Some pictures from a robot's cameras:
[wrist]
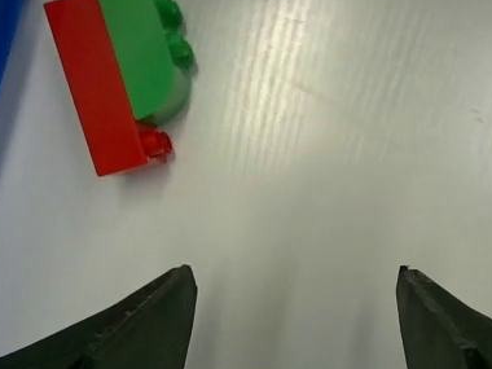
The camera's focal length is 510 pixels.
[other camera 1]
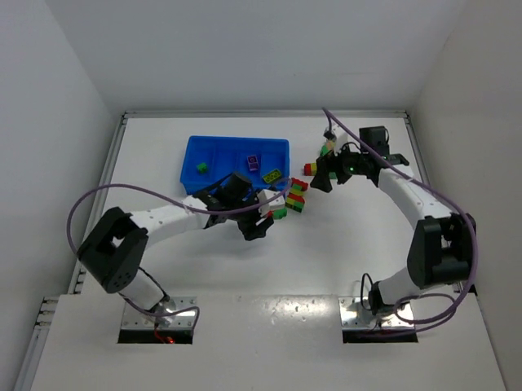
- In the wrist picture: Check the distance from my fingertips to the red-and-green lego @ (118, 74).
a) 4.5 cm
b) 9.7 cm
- b
